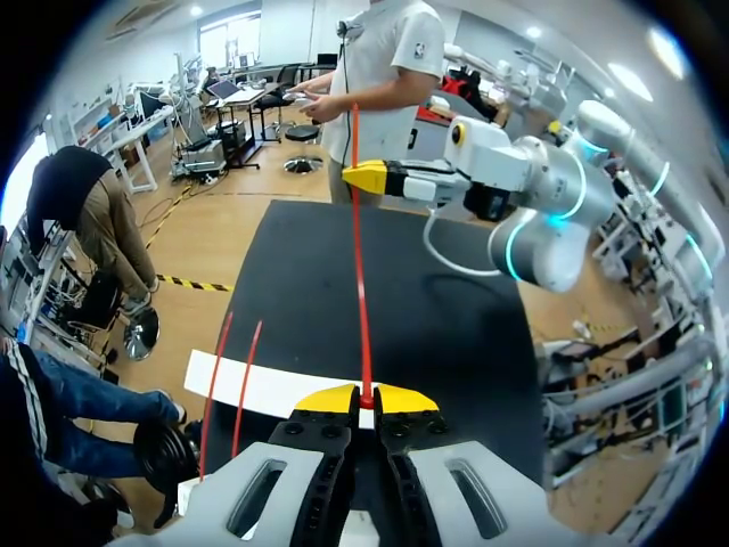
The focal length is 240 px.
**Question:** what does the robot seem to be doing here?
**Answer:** handling a red strand with two grippers

**Question:** What is the depth separation between the spot at (344, 108) and the spot at (497, 92), the farther of the two? Tell me briefly.
**Answer:** Looks like 84.5 in.

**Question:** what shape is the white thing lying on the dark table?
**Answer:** it's a long, narrow strip.

**Question:** So how far away from us is the spot at (361, 489) in this picture? Tell me briefly.
**Answer:** 11.3 in or so.

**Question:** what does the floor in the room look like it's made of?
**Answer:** it looks like wood or a wood-look vinyl.

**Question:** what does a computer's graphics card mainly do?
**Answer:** it processes and renders the images shown on the screen.

**Question:** Depth of the spot at pixel (257, 389) from the viewer? Tell me briefly.
**Answer:** About 10.4 in.

**Question:** Compute the depth difference, the spot at (272, 244) minus the spot at (320, 357). Tell me briefly.
**Answer:** The spot at (272, 244) is 4.8 in farther back.

